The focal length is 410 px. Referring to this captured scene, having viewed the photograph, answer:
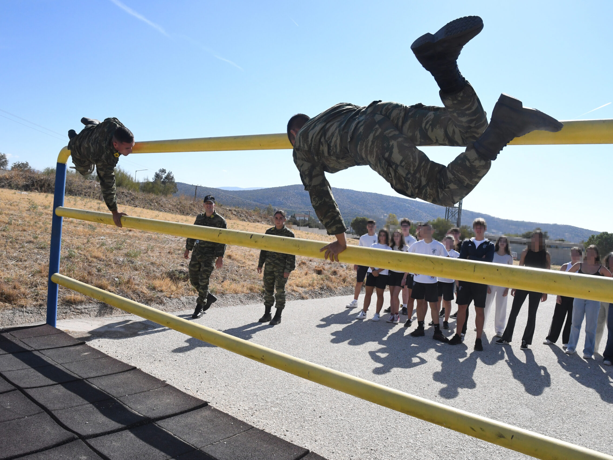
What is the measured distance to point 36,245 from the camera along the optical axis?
8526 millimetres

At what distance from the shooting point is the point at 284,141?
8.97ft

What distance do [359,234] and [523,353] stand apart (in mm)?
30039

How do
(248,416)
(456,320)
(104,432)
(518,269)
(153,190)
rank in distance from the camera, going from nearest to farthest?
1. (518,269)
2. (104,432)
3. (248,416)
4. (456,320)
5. (153,190)

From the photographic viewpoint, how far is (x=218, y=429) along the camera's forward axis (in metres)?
2.67

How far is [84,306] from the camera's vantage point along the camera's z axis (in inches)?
256

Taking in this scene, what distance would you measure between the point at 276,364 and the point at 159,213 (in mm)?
20636

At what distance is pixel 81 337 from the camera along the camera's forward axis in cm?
501

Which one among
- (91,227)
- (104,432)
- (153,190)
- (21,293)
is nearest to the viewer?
(104,432)

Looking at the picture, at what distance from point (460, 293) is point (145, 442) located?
5071mm

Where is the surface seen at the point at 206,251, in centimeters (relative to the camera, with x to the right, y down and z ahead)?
(-161, 35, 672)

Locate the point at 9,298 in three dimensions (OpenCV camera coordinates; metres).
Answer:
(-4.11, 0.95, 5.80)

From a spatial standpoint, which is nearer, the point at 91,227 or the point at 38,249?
the point at 38,249

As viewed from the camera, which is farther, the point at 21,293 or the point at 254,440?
the point at 21,293

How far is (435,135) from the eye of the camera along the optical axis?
2057mm

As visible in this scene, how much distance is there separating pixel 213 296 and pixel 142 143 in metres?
3.97

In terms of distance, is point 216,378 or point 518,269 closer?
point 518,269

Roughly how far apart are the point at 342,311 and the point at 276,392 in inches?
188

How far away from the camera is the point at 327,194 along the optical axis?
2.40 metres

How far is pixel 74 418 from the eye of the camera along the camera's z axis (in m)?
2.62

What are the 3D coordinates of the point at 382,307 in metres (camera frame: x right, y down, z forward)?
(1.67, 1.70, 9.04)

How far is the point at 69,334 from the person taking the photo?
4.86m

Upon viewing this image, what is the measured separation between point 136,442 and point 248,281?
7.69 m
